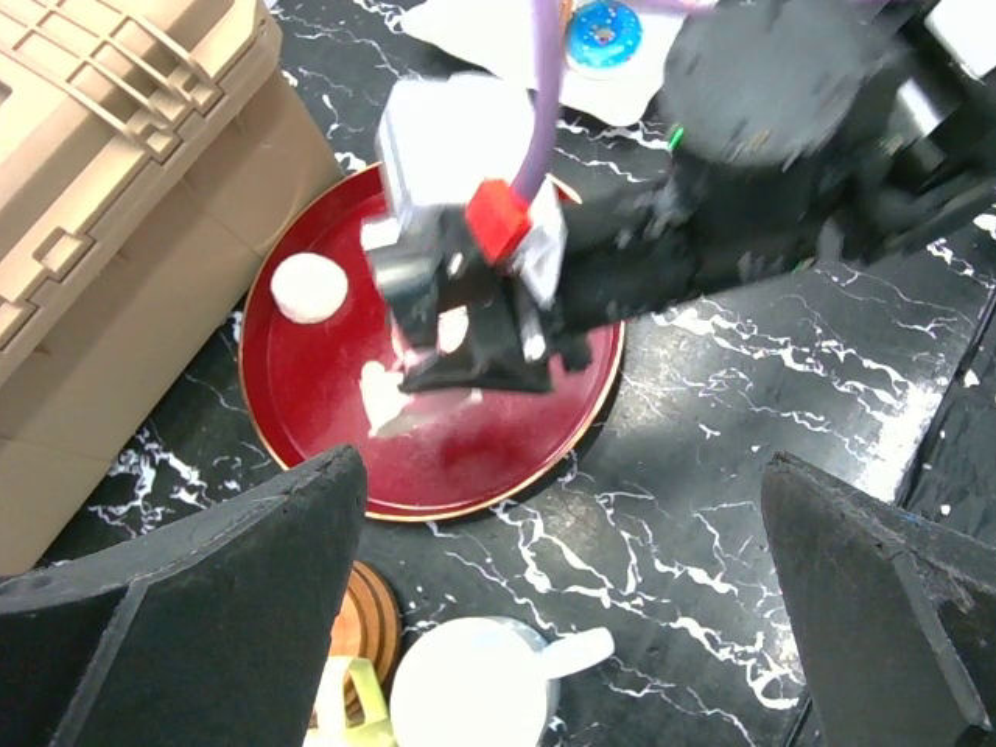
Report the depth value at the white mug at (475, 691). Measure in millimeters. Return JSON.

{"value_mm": 368}

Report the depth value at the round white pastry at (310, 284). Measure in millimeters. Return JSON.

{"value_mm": 531}

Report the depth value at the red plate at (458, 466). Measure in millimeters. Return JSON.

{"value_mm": 496}

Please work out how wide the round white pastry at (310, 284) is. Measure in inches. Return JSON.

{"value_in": 2.2}

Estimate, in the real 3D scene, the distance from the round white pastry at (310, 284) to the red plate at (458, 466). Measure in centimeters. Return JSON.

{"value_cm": 18.9}

